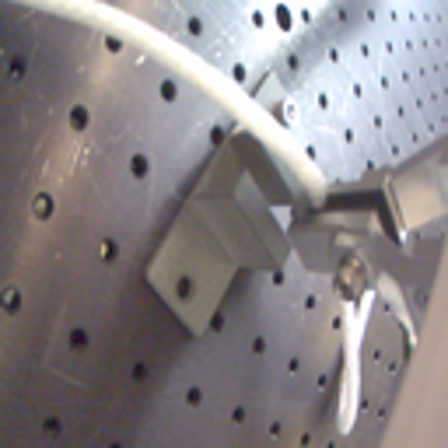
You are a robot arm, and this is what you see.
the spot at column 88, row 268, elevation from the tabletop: 0.0 centimeters.
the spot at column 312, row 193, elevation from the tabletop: 3.5 centimeters.
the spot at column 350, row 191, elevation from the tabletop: 4.7 centimeters.
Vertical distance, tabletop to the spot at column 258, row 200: 2.9 centimeters.
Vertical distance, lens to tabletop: 11.9 centimeters.
